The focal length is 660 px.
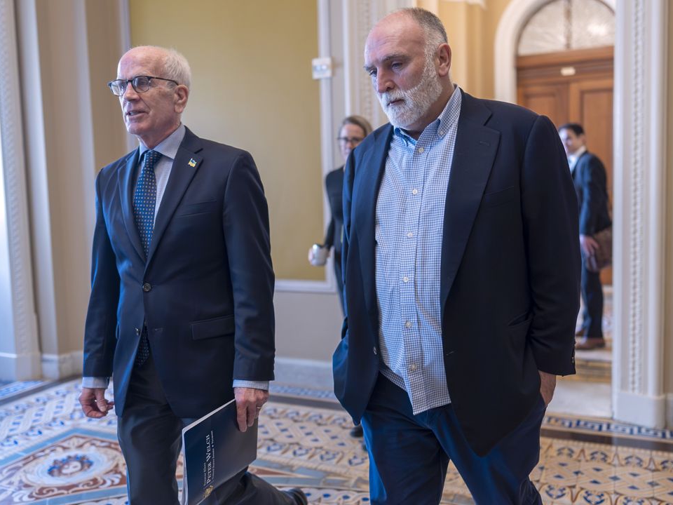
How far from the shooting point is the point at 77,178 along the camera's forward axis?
4.81 meters

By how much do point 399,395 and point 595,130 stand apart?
6928 mm

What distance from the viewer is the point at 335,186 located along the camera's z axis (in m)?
3.52

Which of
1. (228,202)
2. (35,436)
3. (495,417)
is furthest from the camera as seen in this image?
(35,436)

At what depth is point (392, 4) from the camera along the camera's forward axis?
4.04 m

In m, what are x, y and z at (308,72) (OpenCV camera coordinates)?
(-0.18, -1.17, 4.26)

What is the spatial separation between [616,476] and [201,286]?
6.88 ft

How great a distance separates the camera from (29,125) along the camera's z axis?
471 centimetres

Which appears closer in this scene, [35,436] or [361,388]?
[361,388]

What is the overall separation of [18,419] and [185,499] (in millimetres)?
2875

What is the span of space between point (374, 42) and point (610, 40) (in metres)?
6.74

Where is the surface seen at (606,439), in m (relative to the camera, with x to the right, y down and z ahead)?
(1.37, 0.94, 3.27)

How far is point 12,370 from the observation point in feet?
15.5

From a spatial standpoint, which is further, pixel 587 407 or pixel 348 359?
pixel 587 407

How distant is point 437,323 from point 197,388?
69 cm

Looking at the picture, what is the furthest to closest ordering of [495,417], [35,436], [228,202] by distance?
[35,436]
[228,202]
[495,417]

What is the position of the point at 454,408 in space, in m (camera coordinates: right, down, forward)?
(0.26, 0.35, 1.46)

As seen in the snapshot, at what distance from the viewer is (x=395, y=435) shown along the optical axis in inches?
63.1

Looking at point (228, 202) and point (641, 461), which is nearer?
point (228, 202)

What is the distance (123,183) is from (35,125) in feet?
10.7

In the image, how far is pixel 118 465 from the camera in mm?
3143

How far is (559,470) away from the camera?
291cm

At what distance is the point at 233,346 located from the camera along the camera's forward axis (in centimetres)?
182
